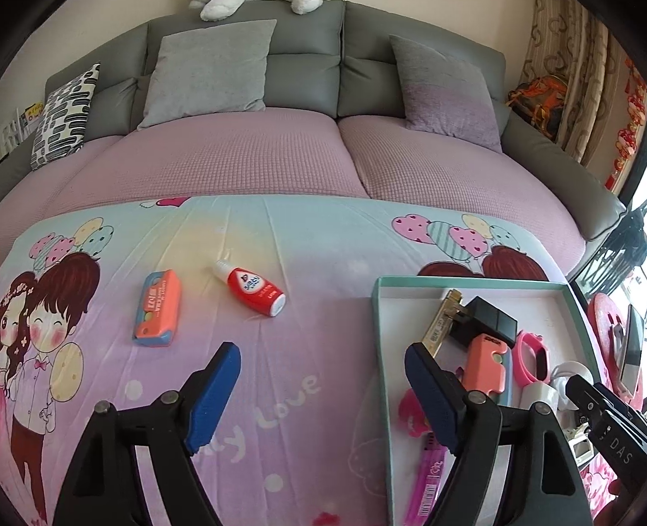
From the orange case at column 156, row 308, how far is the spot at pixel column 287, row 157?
Straight line: 34.2 centimeters.
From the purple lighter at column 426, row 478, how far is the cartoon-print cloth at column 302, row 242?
Straight line: 24.6 centimeters.
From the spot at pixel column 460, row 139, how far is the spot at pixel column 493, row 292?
Straight line: 65.4 centimeters.
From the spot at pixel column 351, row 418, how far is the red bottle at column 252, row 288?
Straight line: 12.9 centimeters.
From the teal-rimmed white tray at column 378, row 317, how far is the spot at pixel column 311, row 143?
Straight line: 41.6 centimeters.
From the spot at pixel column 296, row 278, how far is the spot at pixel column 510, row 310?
Straight line: 23.9 centimeters.
